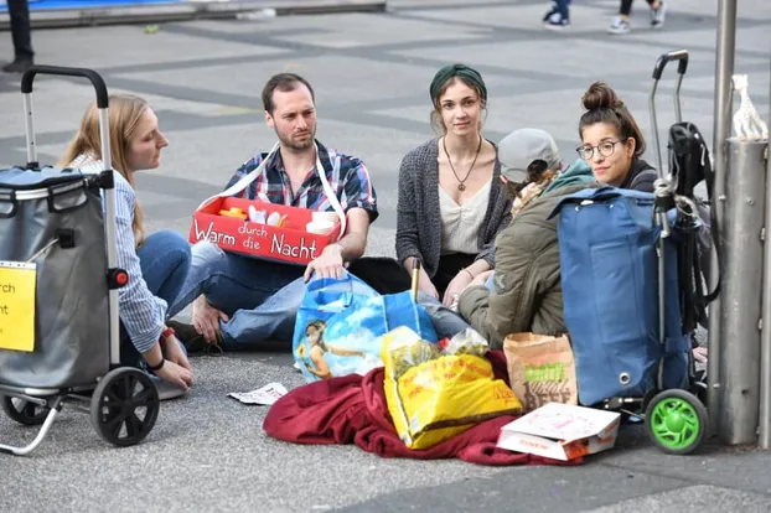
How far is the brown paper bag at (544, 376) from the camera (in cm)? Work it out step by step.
Endpoints: (528, 332), (528, 411)
Real size ≈ 25.9 cm
Size in the image = 411 - 332 = 79 px
Focal length ≈ 2240 px
Depth = focal length · real size / size in the image = 2240 · 25.9 / 79 = 734.4 cm
